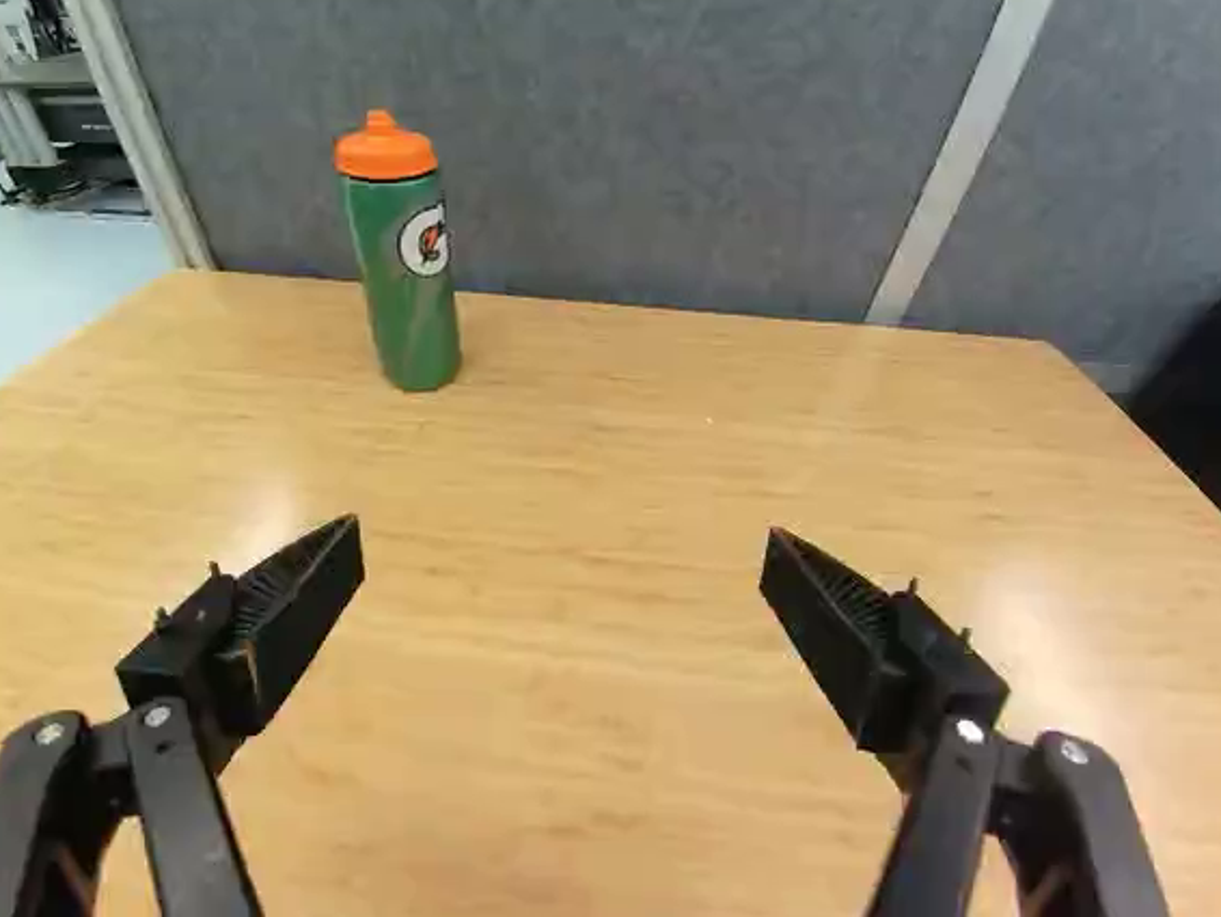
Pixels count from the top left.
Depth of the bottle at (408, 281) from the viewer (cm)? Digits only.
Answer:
40.9
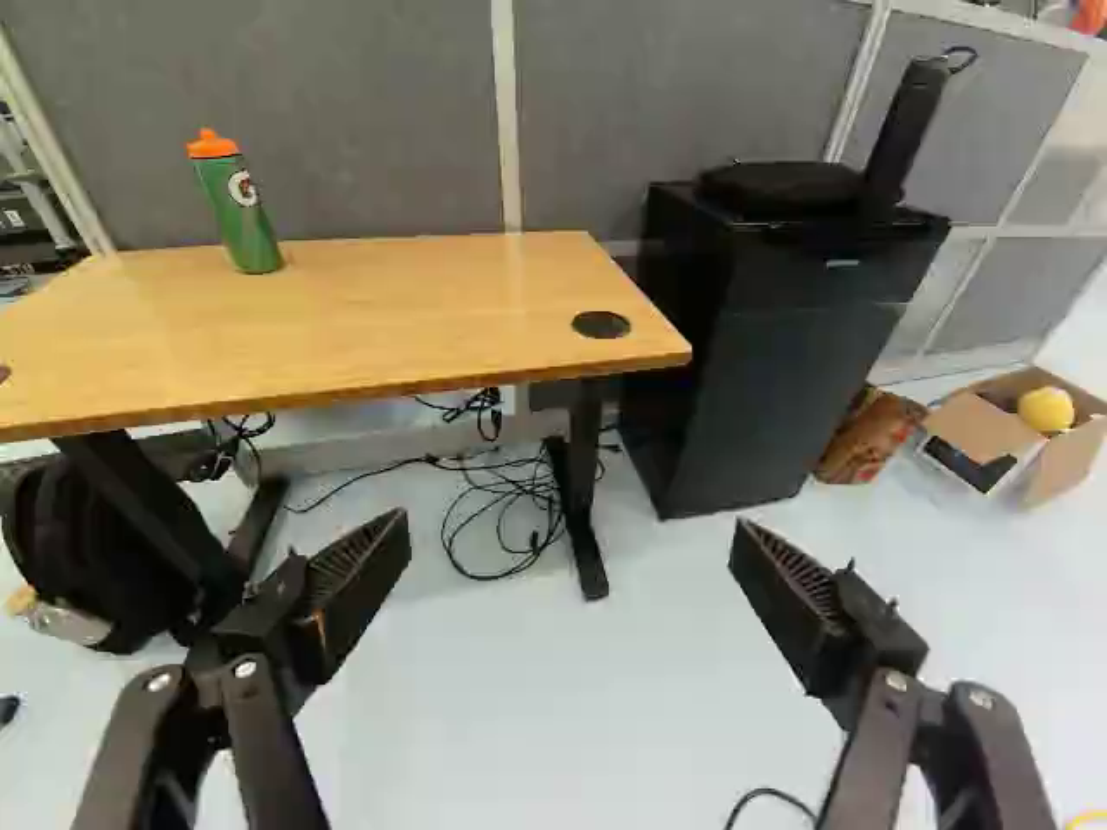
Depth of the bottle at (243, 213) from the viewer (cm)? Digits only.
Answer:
69.4
